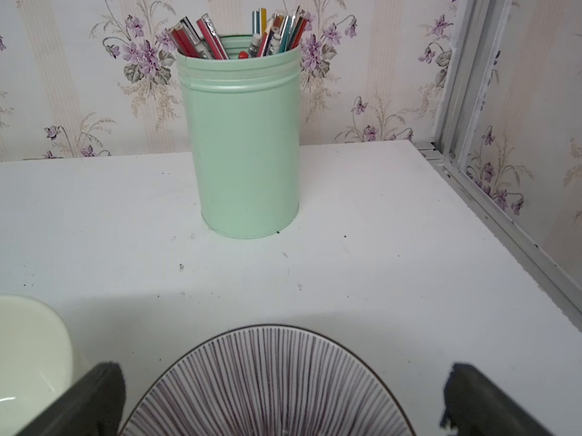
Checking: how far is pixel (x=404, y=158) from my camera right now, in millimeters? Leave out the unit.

452

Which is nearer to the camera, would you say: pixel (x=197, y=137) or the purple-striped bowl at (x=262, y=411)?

purple-striped bowl at (x=262, y=411)

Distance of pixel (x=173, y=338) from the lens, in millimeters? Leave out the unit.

247

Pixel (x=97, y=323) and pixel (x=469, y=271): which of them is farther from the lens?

pixel (x=469, y=271)

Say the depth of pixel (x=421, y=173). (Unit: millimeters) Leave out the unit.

422

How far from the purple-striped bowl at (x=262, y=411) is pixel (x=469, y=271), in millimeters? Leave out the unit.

214

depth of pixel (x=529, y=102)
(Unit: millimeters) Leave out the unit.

399

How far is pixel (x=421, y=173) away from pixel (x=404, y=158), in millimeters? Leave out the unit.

39

